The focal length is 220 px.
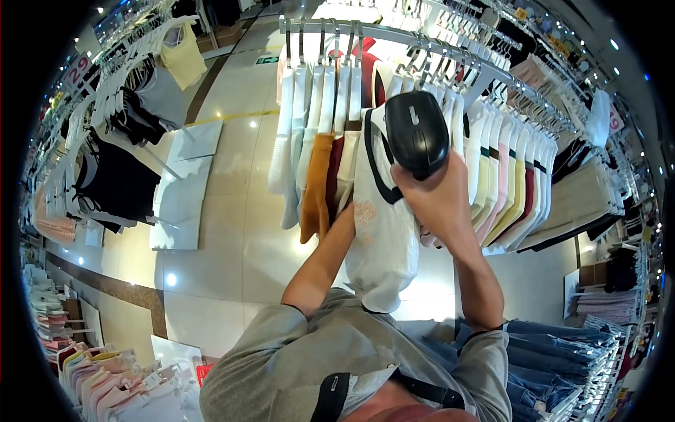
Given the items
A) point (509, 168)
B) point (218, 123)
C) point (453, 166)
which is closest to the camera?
point (453, 166)

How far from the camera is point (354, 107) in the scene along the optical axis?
340 mm

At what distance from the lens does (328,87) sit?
308mm

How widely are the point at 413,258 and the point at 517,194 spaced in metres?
0.376

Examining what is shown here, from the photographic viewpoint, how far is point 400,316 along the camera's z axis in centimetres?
154.4

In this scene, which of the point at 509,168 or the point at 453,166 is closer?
the point at 453,166

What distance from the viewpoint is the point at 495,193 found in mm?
381

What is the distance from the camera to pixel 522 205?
1.273ft

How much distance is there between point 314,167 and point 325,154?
0.029m

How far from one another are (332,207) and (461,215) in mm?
283

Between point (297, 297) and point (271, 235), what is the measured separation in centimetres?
125.2

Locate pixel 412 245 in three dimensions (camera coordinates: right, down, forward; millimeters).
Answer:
(70, 21, 231)

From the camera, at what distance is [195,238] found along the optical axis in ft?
4.791

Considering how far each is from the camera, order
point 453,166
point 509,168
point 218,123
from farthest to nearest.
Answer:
point 218,123 → point 509,168 → point 453,166

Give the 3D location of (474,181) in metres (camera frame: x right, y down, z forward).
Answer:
(0.253, -0.090, 0.373)

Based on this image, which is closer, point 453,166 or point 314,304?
point 453,166

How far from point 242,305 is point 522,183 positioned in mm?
1758

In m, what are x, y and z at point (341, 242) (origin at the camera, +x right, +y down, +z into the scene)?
(-0.014, 0.031, 0.431)

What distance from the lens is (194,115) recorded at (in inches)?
72.39

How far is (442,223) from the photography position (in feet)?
0.686

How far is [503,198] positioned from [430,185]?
32.3cm

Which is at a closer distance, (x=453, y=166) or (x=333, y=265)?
(x=453, y=166)

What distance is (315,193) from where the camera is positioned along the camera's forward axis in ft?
1.206
